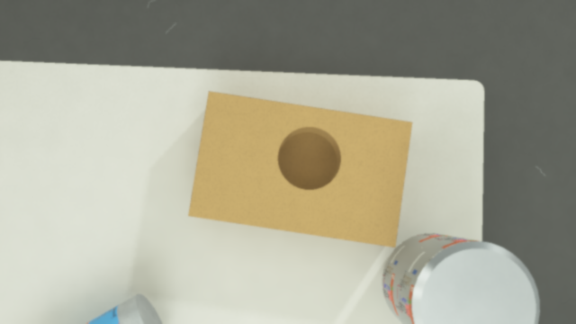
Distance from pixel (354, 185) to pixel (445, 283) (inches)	4.1 inches
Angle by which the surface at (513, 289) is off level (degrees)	0°
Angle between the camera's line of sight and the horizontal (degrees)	86°
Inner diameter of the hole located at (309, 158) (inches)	1.8 inches
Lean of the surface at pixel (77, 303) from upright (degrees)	90°
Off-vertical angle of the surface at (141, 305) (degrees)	1°
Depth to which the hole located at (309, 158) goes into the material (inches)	1.2 inches
